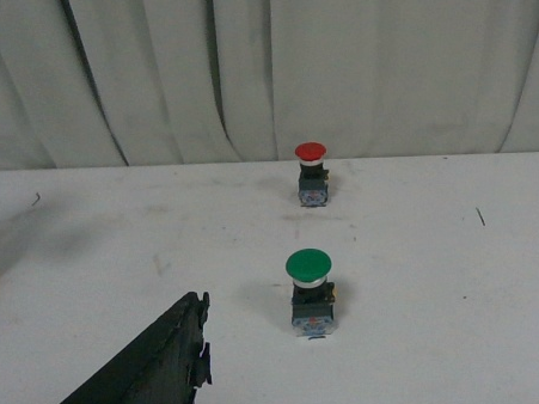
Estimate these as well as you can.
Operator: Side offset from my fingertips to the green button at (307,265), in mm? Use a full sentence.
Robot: Laterally, the green button at (307,265) lies away from the gripper tips by 37 mm left.
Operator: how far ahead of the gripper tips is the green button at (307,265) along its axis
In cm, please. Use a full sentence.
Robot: The forward distance from the fingertips along the gripper's axis to the green button at (307,265) is 23.3 cm.
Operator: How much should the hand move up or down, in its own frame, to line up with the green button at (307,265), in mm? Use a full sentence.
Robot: The up/down move of the end effector in its own frame that lines it up with the green button at (307,265) is 184 mm down.
